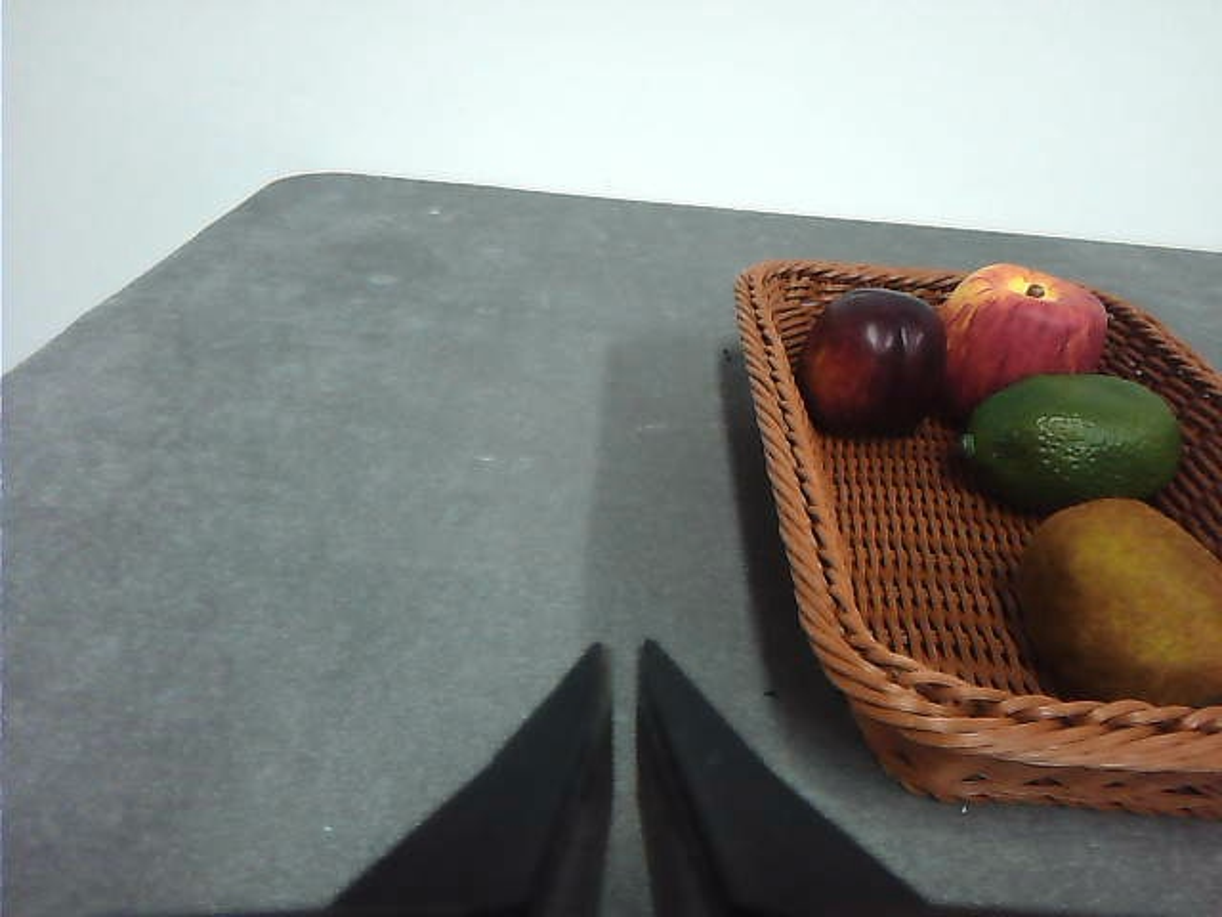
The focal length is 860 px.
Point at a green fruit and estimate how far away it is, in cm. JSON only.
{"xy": [1072, 438], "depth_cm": 32.5}
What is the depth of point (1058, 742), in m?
0.193
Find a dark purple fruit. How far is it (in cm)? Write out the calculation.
Location: (875, 358)
Edges: (799, 362), (946, 362)
Span in the image = 946 - 799 = 147 px
Actual span ≈ 6.2 cm
Depth = focal length × actual span / span in the image = 860 × 6.2 / 147 = 36.3 cm
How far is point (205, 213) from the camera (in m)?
0.713
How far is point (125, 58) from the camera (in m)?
0.647
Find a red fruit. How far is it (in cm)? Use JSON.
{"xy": [1014, 325], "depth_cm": 36.5}
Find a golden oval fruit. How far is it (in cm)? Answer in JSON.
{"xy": [1127, 602], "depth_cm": 24.7}
